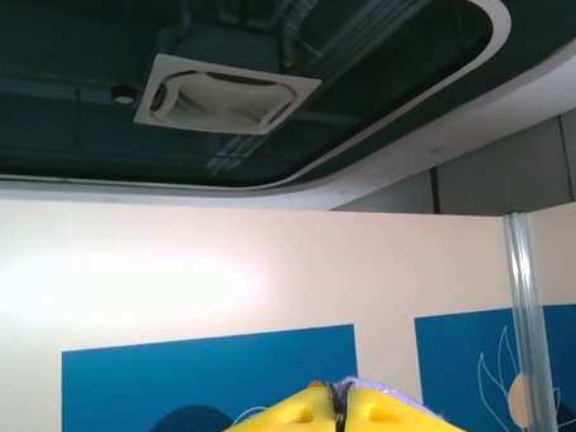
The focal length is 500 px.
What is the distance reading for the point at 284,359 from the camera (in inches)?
28.60

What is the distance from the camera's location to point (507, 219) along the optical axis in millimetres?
966

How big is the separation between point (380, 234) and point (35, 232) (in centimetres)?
51.0

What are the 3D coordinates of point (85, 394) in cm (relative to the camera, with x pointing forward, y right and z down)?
(61.4, -24.4, 21.7)

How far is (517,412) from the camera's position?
895mm

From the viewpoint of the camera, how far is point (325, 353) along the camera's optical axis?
755 mm

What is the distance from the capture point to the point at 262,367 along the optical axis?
711 millimetres

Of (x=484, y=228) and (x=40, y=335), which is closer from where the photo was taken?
(x=40, y=335)

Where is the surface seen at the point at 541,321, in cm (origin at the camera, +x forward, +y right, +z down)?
(91.7, 49.4, 20.7)

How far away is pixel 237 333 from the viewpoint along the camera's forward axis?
706 mm

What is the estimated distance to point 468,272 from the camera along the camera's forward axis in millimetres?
906

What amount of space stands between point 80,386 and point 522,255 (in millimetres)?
795

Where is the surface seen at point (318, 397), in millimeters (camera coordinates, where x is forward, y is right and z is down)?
(86, 5, 32)

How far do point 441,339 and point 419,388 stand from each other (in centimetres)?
9.7

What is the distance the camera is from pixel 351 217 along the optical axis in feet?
2.70

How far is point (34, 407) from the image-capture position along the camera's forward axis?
590 millimetres

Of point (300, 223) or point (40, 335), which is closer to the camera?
point (40, 335)

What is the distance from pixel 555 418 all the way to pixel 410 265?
0.42 metres

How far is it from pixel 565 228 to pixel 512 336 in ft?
0.76

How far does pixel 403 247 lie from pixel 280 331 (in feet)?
0.90

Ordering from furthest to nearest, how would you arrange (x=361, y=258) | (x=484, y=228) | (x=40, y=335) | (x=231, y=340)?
(x=484, y=228)
(x=361, y=258)
(x=231, y=340)
(x=40, y=335)

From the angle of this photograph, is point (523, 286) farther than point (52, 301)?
Yes

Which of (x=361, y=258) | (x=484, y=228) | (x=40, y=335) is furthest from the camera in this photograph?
(x=484, y=228)
